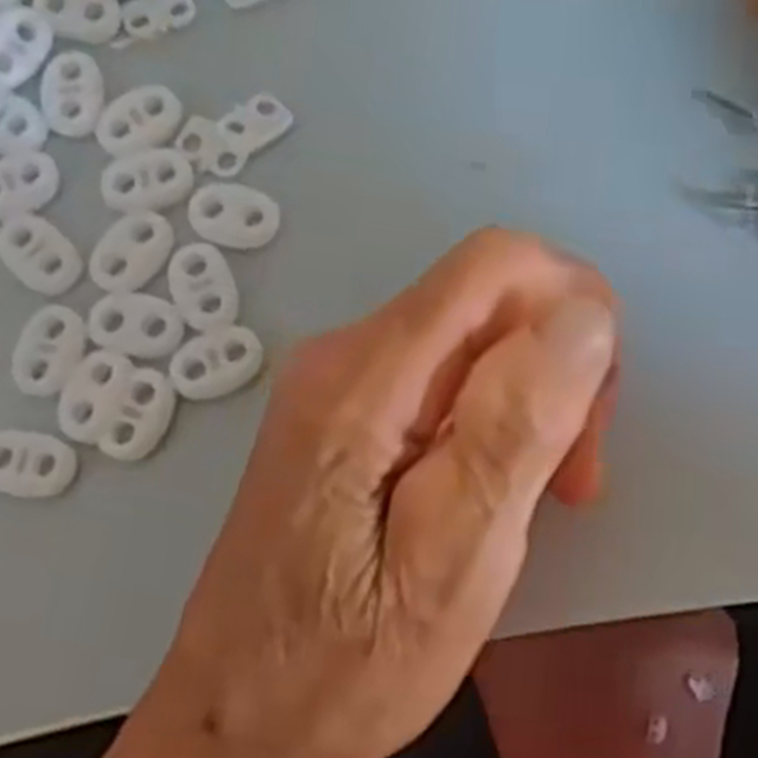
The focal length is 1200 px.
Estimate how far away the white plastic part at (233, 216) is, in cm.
29.4
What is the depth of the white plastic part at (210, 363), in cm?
28.5
